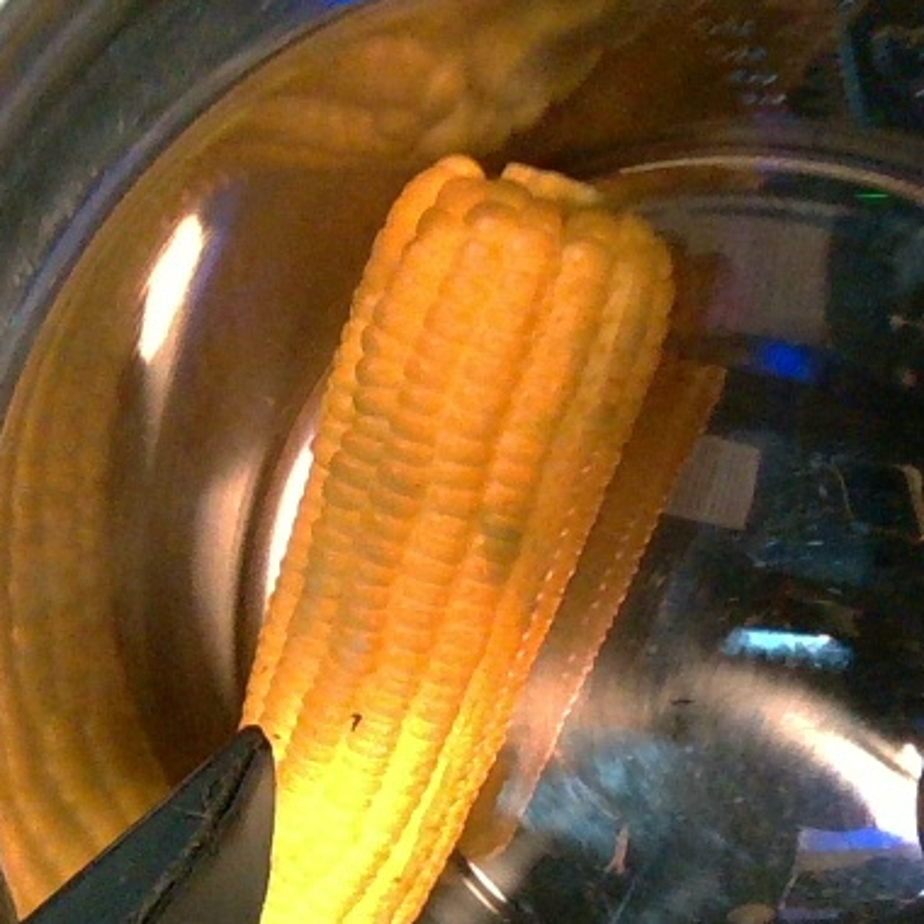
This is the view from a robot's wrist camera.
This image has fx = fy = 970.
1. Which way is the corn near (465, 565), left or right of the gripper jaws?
left
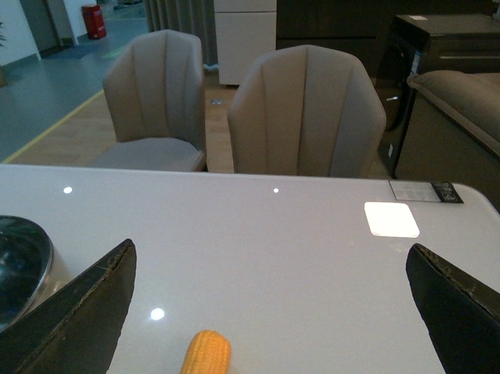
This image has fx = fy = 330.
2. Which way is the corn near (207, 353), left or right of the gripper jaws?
left
